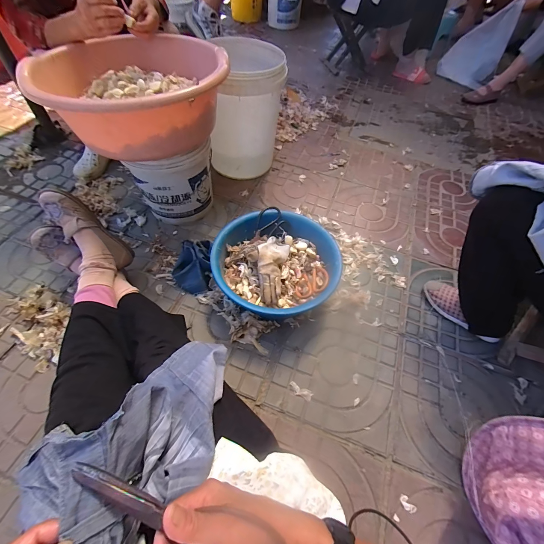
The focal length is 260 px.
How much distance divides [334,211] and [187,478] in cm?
89.6

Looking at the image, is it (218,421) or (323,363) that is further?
(323,363)

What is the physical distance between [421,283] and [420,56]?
1613 mm

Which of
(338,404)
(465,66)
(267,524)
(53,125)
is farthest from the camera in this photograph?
(465,66)

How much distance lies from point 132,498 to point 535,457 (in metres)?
0.620

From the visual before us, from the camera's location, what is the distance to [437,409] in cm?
62.2

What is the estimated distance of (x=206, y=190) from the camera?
87.5cm

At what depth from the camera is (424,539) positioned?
49.3cm

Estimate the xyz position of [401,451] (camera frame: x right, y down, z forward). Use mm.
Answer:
(284, 394, 573)

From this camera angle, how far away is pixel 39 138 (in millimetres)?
1183

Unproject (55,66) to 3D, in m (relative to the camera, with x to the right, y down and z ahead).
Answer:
(-0.576, -0.547, 0.695)

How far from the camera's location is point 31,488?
33.6cm

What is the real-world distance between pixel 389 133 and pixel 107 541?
5.355 ft

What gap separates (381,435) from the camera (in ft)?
1.934

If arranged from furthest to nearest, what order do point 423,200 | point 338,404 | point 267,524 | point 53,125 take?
1. point 53,125
2. point 423,200
3. point 338,404
4. point 267,524

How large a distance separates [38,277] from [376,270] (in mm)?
1038

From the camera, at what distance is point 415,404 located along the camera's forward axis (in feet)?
2.044

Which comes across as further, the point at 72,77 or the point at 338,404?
the point at 72,77

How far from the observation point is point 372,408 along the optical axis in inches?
24.30

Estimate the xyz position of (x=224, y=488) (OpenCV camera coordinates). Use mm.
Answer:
(-47, 215, 260)

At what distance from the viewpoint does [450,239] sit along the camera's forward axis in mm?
932

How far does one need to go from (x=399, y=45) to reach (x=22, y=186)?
2.332 meters

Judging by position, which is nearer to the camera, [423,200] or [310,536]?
[310,536]
